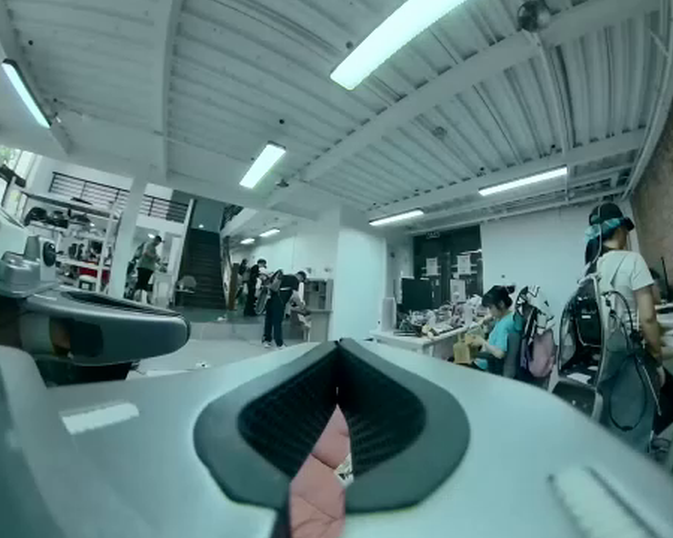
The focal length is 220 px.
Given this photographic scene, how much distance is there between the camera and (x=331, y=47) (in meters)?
1.212

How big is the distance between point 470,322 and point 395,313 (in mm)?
994

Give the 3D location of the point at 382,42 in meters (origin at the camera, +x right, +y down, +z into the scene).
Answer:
(0.260, -1.272, 0.889)

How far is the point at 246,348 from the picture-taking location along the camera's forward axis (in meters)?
3.682

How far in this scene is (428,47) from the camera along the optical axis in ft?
3.679

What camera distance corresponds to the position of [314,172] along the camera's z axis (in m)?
2.976

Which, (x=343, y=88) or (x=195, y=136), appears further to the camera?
(x=195, y=136)

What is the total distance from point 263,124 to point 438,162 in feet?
7.692

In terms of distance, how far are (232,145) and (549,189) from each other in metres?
4.889

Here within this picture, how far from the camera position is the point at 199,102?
1.753 m

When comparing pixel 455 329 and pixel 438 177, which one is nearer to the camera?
pixel 455 329

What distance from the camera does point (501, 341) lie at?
1.479m

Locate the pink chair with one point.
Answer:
(308, 498)

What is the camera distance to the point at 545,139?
73.65 inches

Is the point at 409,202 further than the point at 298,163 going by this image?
Yes

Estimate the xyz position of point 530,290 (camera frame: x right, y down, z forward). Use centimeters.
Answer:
(149.1, 22.0, 145.3)

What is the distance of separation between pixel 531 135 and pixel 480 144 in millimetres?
645

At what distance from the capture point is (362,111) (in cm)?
192.4
